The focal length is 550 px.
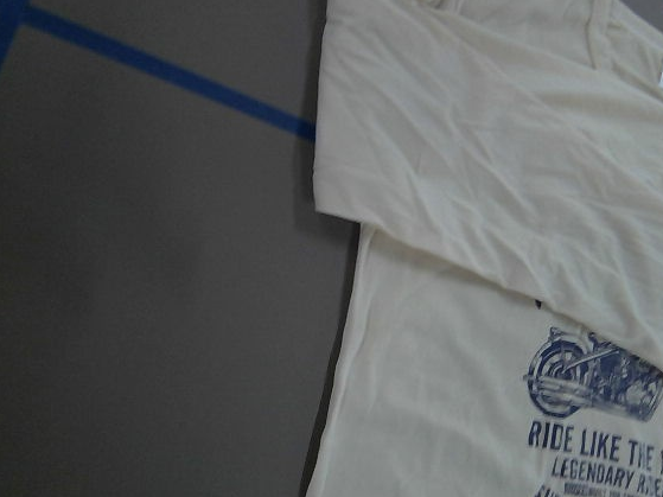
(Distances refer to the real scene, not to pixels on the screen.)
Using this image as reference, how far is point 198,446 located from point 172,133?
0.153m

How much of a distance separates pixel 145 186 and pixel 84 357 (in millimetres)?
84

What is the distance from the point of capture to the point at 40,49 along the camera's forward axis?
0.845 feet

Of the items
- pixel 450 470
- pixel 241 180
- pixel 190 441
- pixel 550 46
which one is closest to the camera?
pixel 190 441

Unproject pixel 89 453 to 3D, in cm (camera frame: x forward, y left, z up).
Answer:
(24.6, 10.9, -9.2)

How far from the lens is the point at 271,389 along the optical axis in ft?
0.916

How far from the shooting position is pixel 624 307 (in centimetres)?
36.6

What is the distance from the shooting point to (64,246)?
25.2cm

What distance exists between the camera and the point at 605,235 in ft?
1.194

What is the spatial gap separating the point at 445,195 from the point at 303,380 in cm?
13.3

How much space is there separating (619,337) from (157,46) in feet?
1.087

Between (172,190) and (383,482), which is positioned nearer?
(172,190)

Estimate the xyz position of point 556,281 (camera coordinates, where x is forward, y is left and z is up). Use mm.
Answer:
(348, -143, -21)

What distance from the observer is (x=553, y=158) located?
1.150ft

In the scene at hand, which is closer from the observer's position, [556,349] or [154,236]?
[154,236]

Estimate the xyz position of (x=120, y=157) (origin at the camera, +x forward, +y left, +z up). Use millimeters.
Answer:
(265, 100, 43)

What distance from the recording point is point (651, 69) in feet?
1.322

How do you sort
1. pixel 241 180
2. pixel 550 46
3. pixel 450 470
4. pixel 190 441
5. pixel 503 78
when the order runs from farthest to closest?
pixel 550 46 > pixel 503 78 > pixel 450 470 > pixel 241 180 > pixel 190 441

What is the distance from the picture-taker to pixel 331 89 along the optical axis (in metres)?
0.304

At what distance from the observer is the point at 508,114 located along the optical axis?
33.9 centimetres

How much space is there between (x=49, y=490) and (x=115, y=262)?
10.4cm

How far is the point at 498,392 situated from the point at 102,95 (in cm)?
27.0
